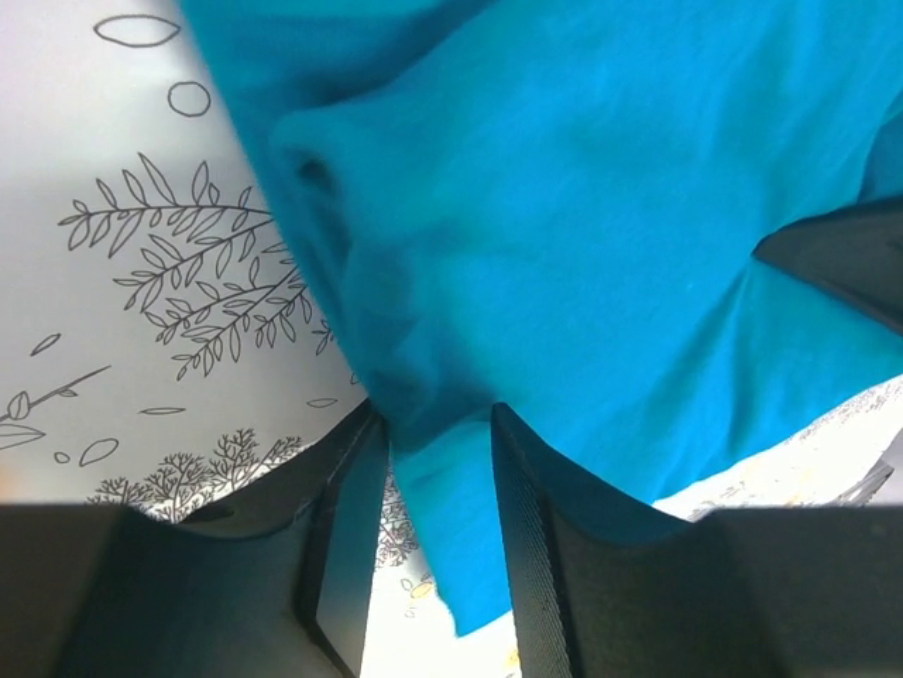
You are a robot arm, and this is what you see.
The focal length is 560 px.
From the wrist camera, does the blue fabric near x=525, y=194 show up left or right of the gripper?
Right, as far as I can tell.
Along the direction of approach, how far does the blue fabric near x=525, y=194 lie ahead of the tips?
Still 0.026 m.
